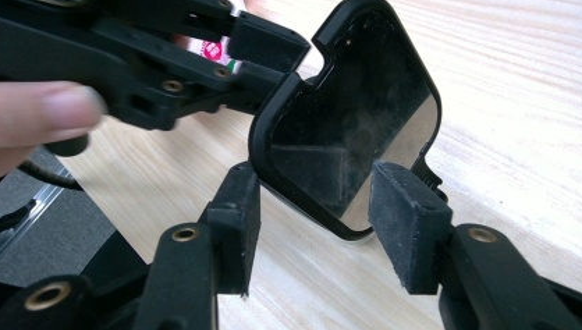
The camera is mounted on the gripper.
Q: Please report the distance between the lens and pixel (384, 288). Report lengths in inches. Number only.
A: 7.9
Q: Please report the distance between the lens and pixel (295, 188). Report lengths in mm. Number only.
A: 122
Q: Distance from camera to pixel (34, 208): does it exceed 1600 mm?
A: no
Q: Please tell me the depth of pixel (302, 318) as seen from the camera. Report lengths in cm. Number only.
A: 20.8
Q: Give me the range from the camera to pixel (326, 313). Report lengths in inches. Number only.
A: 8.1
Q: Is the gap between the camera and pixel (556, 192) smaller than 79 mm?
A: no
